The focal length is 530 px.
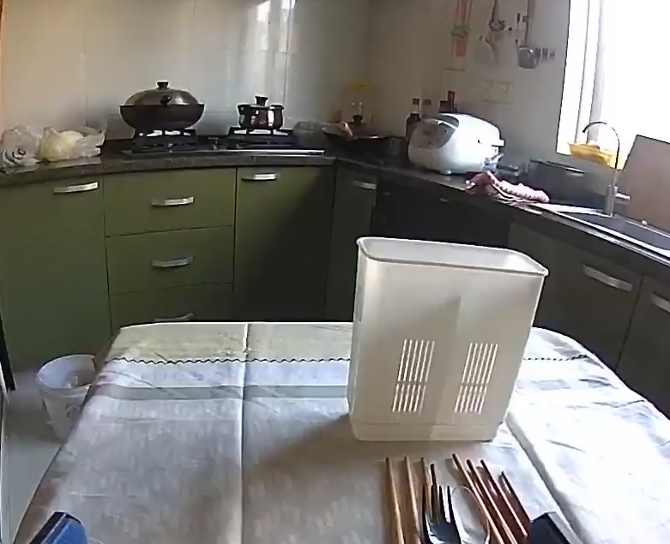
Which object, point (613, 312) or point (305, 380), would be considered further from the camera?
point (613, 312)

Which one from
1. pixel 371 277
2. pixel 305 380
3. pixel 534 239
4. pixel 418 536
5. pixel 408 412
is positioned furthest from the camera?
pixel 534 239

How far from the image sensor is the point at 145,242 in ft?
5.632

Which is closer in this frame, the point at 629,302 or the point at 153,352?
the point at 153,352

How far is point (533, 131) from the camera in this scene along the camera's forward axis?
181.9 centimetres

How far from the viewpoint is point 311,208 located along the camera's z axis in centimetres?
198.7

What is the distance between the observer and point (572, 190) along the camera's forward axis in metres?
1.575

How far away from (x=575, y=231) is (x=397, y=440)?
2.858ft

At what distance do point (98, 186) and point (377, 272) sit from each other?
1474 mm

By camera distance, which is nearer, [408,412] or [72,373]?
[408,412]

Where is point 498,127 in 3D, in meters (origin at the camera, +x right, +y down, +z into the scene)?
(0.634, -0.583, 1.950)

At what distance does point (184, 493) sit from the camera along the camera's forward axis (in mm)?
332

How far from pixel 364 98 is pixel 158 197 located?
124.5cm

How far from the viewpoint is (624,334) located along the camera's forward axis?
0.999 metres

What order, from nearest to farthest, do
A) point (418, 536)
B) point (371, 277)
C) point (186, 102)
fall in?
point (418, 536)
point (371, 277)
point (186, 102)

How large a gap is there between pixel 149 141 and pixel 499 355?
1790 millimetres

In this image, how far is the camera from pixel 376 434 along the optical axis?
411mm

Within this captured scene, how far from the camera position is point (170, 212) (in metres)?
1.730

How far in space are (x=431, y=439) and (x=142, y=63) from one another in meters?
2.079

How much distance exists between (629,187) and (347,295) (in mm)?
1100

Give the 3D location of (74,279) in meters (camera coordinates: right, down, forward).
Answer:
(-0.866, -0.002, 1.621)

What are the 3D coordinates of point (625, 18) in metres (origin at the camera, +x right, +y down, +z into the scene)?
(1.016, -0.947, 1.512)

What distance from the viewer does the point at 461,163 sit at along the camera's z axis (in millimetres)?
1700
